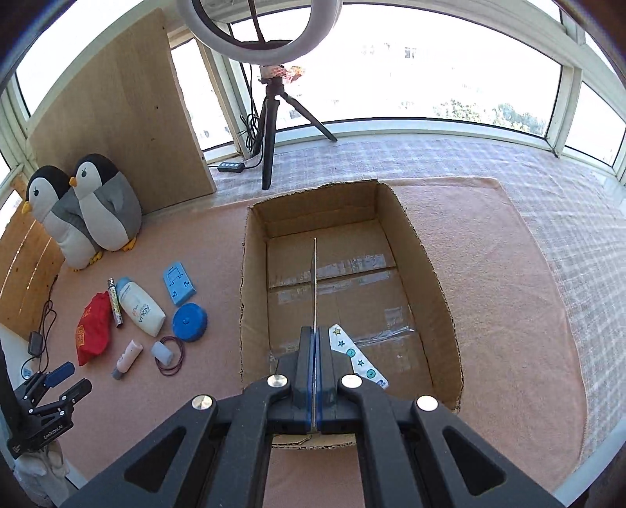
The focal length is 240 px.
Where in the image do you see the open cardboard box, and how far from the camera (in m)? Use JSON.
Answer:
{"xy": [250, 297], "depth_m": 0.228}

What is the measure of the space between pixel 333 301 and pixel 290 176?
259 millimetres

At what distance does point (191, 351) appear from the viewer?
257mm

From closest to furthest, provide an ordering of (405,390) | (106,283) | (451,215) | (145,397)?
(405,390) → (145,397) → (451,215) → (106,283)

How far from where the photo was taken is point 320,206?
0.293m

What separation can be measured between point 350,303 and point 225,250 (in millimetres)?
195

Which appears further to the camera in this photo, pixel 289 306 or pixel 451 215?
pixel 451 215

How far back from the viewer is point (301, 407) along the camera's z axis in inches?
2.74

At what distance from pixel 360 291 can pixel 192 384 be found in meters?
0.223

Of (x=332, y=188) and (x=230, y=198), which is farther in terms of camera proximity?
(x=230, y=198)

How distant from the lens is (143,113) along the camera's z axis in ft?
0.924

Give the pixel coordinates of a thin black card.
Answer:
[314,283]

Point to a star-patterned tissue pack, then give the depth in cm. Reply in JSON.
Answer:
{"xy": [358, 358], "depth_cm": 19.4}

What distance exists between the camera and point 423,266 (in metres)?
0.209

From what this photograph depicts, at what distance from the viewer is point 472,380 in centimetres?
19.0

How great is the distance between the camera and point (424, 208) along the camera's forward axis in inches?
12.53

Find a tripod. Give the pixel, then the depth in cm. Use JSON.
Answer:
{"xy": [270, 129], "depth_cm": 34.2}

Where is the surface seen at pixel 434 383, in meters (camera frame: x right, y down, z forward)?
(0.112, 0.105, 0.189)

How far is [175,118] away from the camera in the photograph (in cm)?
30.4

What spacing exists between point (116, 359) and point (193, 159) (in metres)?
0.367

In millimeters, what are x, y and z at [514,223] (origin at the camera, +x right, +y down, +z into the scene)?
(316, -76, 278)
